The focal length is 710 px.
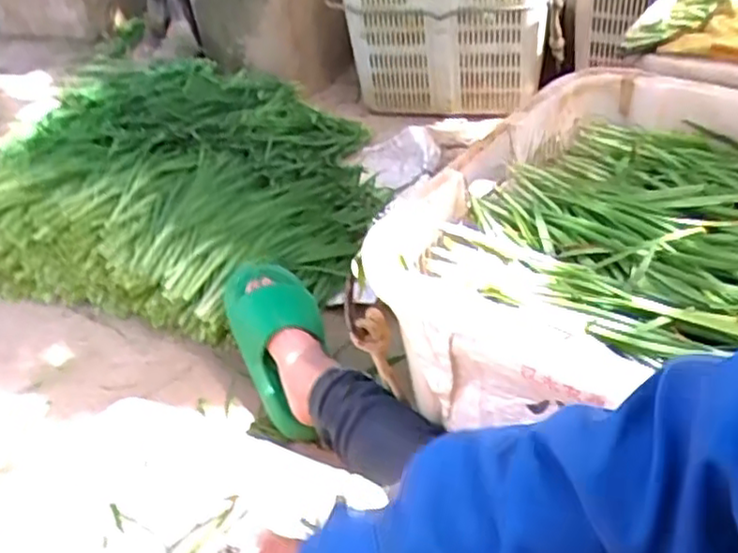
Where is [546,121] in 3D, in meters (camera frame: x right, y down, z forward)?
(0.209, -0.183, 0.829)

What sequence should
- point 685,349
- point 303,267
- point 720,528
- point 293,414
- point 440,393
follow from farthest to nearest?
point 303,267, point 293,414, point 440,393, point 685,349, point 720,528

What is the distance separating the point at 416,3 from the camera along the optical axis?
1.264 m

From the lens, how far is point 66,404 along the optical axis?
40.22 inches

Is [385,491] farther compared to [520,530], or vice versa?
[385,491]

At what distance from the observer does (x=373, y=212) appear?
3.973 ft

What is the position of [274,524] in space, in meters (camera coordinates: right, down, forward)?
(-0.087, 0.229, 0.656)

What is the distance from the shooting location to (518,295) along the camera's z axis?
0.592 m

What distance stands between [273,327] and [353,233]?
31.1 centimetres

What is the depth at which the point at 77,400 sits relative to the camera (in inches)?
40.30

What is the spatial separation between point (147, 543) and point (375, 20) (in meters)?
1.024

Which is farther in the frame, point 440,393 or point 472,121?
point 472,121

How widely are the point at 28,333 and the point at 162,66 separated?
58.7 cm

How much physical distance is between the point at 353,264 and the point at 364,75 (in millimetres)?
930

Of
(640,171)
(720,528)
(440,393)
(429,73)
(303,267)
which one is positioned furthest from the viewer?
(429,73)

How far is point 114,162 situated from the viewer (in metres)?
1.098

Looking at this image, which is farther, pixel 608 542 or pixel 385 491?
pixel 385 491

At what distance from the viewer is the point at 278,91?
1396 mm

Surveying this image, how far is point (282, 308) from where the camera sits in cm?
92.7

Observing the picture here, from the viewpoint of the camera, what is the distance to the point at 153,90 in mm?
1248

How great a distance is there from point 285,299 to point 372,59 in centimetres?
68.1

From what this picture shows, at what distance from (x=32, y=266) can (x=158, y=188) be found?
0.239 metres

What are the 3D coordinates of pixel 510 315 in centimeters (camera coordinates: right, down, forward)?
(11.6, 3.2, 57.6)
